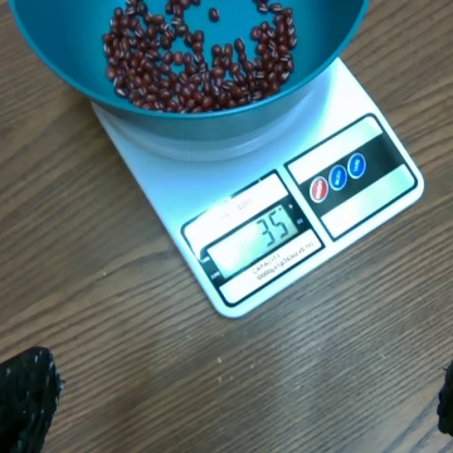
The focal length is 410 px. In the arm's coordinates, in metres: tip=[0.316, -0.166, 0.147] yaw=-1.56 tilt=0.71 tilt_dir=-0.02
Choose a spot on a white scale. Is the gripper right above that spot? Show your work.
White scale: at (263, 209)
Going straight down, the gripper lands at: (247, 349)
Error right in the picture ≈ 0.007 m
Error up in the picture ≈ 0.080 m
Picture right, in the arm's axes = (cos(yaw), sin(yaw)) = (cos(-1.56), sin(-1.56)) = (0.011, -1.000)
Picture up, in the arm's axes = (-sin(yaw), cos(yaw)) = (1.000, 0.011)
Move = error right * picture right + error up * picture up = 0.007 * (0.011, -1.000) + 0.080 * (1.000, 0.011) = (0.080, -0.006) m
Target = tip + move = (0.316, -0.166) + (0.080, -0.006) = (0.396, -0.172) m
Length of the move = sqrt(0.080^2 + (-0.006)^2) = 0.080 m
Lined up (within 0.02 m)? 0.080 >= 0.02, so no
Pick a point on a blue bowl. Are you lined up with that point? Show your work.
Blue bowl: at (62, 24)
Going straight down, the gripper lands at: (247, 349)
Error right in the picture ≈ -0.099 m
Error up in the picture ≈ 0.160 m
Picture right, in the arm's axes = (cos(yaw), sin(yaw)) = (cos(-1.56), sin(-1.56)) = (0.011, -1.000)
Picture up, in the arm's axes = (-sin(yaw), cos(yaw)) = (1.000, 0.011)
Move = error right * picture right + error up * picture up = -0.099 * (0.011, -1.000) + 0.160 * (1.000, 0.011) = (0.159, 0.101) m
Target = tip + move = (0.316, -0.166) + (0.159, 0.101) = (0.475, -0.065) m
Length of the move = sqrt(0.159^2 + 0.101^2) = 0.188 m
Lined up (within 0.02 m)? 0.188 >= 0.02, so no
